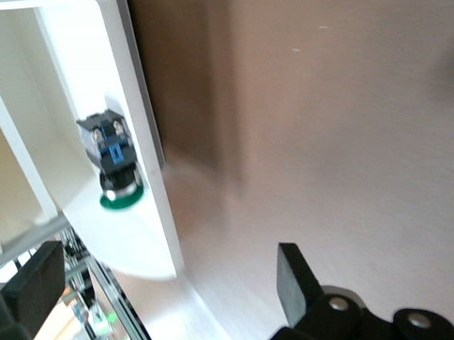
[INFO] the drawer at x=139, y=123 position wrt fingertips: left: 3 cm, up: 6 cm, forward: 10 cm
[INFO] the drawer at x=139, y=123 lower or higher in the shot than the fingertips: higher
